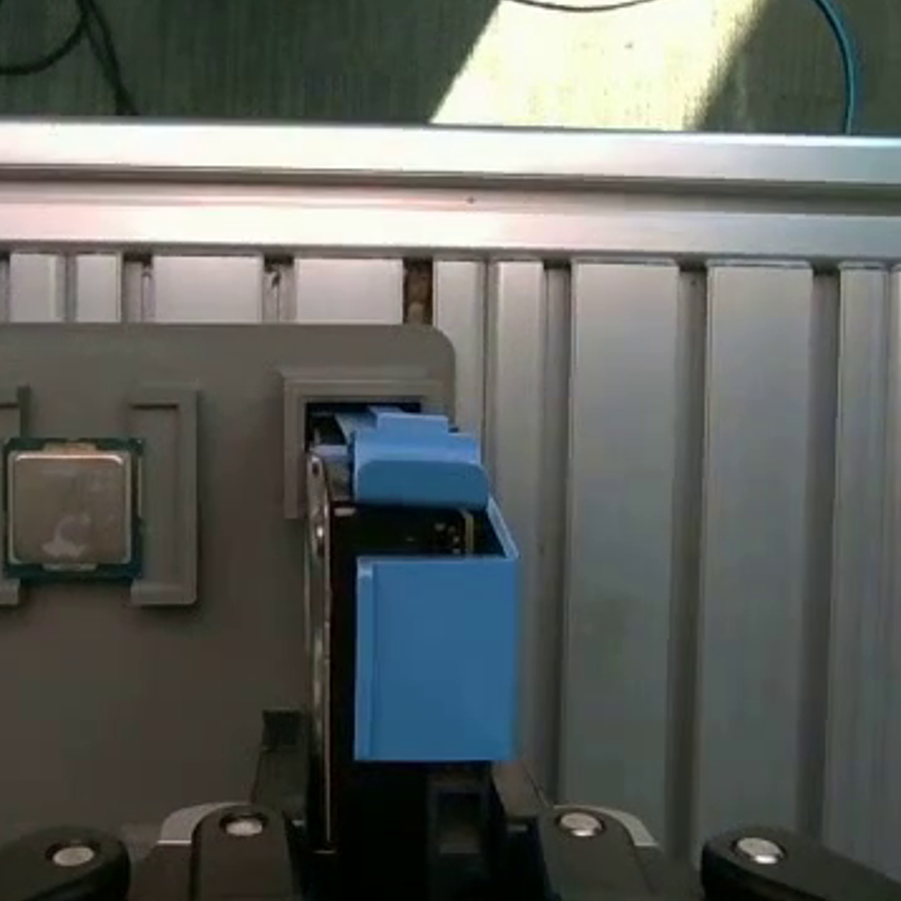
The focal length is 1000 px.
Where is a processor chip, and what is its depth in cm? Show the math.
Position in the image: (71, 489)
Opposite edges: (72, 441), (72, 577)
Span in pixels = 577 - 441 = 136 px
Actual span ~ 3.6 cm
Depth = focal length * actual span / span in pixels = 1000 * 3.6 / 136 = 26.5 cm
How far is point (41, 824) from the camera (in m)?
0.278
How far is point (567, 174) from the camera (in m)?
0.285
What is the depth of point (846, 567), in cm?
29.2
